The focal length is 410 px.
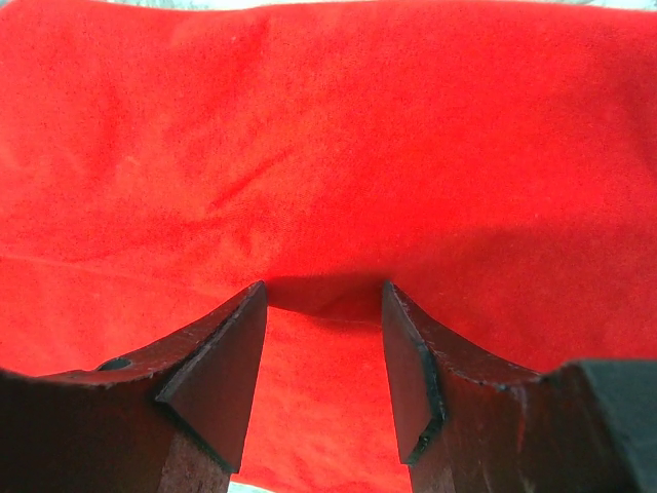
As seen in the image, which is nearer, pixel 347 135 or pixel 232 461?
pixel 232 461

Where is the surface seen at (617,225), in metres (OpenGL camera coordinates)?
(0.090, 0.006, -0.128)

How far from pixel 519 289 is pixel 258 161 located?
10.6cm

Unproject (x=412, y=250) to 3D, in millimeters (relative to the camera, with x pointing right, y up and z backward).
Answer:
(28, -2, -148)

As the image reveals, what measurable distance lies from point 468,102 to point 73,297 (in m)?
0.203

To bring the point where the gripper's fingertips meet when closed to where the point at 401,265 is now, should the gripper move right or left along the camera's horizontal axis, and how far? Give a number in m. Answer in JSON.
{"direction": "right", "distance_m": 0.030}

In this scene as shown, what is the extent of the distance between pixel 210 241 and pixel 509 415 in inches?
5.49

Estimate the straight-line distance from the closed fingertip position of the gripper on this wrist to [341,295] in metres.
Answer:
0.014

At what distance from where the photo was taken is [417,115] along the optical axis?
0.434ft

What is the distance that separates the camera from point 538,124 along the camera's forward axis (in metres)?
0.124

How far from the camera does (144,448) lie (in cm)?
6.1

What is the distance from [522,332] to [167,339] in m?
0.120

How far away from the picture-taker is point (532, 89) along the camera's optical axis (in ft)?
0.398

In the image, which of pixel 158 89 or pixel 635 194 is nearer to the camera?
pixel 635 194

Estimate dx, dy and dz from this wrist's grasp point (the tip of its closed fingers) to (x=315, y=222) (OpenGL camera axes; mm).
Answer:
(-3, 27, -4)

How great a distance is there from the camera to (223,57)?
0.453 feet

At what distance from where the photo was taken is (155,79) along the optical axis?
0.148 meters

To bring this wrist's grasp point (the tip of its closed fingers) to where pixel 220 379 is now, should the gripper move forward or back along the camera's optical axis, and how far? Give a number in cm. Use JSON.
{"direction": "back", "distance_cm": 5.6}

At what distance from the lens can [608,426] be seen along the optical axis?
3.0 cm

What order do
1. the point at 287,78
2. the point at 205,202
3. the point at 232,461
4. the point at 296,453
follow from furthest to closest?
the point at 296,453, the point at 205,202, the point at 287,78, the point at 232,461

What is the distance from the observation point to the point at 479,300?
5.80 inches

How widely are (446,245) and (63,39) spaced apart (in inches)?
6.50

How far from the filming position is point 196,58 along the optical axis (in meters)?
0.140

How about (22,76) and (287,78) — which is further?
(22,76)

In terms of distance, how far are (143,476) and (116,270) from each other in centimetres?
13.4

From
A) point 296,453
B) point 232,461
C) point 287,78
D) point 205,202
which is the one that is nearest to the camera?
point 232,461

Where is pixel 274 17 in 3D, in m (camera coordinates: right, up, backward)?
(-0.020, 0.074, -0.131)
